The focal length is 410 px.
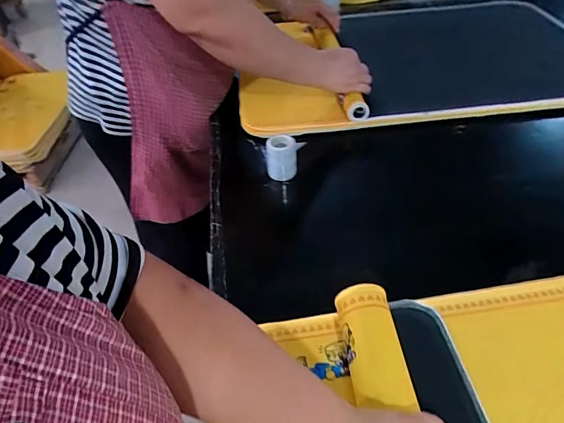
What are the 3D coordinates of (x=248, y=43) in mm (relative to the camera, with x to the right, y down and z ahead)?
(-55, -275, 669)

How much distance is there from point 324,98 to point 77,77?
0.477m

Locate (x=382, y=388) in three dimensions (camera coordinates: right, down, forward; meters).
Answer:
(0.096, 0.169, 0.388)

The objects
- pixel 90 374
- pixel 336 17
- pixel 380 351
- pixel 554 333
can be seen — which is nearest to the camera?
pixel 90 374

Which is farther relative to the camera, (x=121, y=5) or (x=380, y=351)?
(x=121, y=5)

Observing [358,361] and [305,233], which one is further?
[305,233]

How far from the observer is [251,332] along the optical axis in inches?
13.26

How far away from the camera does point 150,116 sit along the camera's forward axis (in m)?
0.794

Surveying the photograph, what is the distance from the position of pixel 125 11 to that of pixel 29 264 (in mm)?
584

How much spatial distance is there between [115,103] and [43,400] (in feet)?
2.323

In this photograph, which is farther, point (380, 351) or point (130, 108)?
point (130, 108)

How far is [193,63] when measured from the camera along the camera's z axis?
2.447ft

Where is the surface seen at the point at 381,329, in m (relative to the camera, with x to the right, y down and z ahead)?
(0.102, 0.121, 0.419)

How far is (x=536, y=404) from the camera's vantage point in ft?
1.345

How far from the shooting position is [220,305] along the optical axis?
1.136ft

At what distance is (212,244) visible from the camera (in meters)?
0.598

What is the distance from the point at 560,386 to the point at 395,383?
18.4 centimetres

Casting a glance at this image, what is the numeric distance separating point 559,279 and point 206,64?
0.653m

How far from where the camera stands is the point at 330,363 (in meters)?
0.450

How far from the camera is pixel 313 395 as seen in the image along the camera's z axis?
0.316 meters

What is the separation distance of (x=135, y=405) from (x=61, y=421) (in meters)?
0.044

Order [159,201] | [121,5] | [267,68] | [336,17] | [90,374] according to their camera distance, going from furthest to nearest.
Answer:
[336,17] > [159,201] > [267,68] > [121,5] > [90,374]

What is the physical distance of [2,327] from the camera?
17.6 cm
